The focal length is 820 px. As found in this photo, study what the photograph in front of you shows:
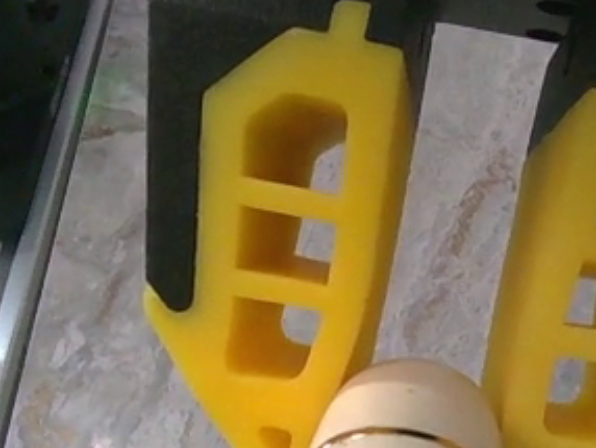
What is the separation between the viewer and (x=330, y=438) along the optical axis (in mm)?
78

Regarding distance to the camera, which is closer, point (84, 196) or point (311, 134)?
point (311, 134)

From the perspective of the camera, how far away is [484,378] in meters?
0.10

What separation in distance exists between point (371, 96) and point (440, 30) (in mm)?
408

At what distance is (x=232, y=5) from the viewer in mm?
84

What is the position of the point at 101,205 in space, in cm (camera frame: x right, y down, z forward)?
(-9.5, -0.8, 41.1)

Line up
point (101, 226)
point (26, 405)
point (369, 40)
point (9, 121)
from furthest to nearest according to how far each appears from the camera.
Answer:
point (9, 121) > point (101, 226) > point (26, 405) > point (369, 40)

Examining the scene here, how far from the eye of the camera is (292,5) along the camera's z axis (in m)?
0.08

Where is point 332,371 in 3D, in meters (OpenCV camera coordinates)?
(0.004, 0.017, 0.092)

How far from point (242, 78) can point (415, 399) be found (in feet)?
0.12

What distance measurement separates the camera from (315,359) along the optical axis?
92 millimetres

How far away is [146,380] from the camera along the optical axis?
346mm

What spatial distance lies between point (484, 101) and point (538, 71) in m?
0.04

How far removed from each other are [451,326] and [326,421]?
276 mm

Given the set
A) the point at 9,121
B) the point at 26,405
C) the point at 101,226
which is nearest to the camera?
the point at 26,405

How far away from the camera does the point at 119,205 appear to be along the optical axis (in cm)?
41.0

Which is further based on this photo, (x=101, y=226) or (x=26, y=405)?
(x=101, y=226)

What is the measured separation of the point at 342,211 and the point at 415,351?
0.27 metres

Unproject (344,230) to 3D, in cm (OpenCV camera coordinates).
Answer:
(0.5, 0.1, 8.8)

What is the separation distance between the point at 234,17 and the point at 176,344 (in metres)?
0.04

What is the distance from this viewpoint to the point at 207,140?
8.8cm

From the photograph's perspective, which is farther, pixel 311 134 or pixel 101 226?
pixel 101 226

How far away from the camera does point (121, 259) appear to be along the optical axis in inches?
15.31
